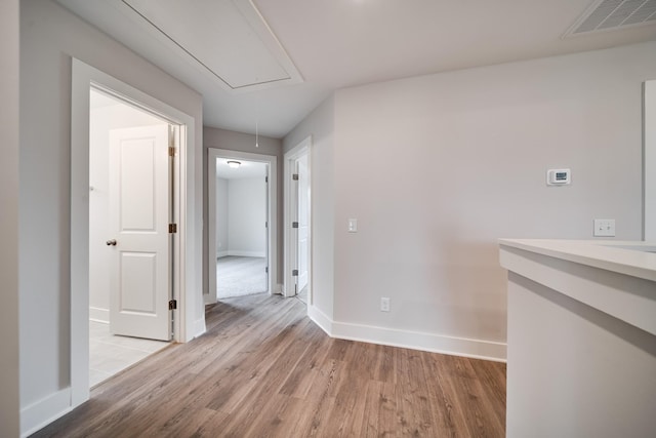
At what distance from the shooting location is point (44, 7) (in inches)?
49.8

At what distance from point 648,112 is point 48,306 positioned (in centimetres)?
405

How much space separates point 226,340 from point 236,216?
17.9 feet

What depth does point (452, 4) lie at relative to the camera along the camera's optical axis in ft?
4.39

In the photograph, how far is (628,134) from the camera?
5.51ft

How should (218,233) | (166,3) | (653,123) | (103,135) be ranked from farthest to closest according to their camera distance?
(218,233) > (103,135) > (653,123) > (166,3)

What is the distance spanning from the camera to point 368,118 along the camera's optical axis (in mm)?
2186

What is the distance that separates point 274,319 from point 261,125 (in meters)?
2.48

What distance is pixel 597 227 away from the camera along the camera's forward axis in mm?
1737

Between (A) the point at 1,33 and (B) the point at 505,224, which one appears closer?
(A) the point at 1,33

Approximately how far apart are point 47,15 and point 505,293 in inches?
139

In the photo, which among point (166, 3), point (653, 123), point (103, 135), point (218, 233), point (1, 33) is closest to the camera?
point (1, 33)

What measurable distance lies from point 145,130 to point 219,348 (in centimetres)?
214

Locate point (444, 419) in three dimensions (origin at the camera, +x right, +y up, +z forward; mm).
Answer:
(666, -1145, 1326)

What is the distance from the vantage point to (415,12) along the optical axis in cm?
139

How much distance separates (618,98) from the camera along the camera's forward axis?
169 cm

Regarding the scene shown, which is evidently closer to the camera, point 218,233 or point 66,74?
point 66,74

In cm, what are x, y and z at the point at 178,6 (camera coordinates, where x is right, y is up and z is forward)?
(-85, 121, 132)

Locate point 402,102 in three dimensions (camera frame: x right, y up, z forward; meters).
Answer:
(0.67, 1.06, 2.10)

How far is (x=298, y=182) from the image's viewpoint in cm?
351

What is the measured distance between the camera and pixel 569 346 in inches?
27.9

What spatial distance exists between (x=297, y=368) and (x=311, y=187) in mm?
1815

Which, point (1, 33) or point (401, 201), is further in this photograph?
point (401, 201)
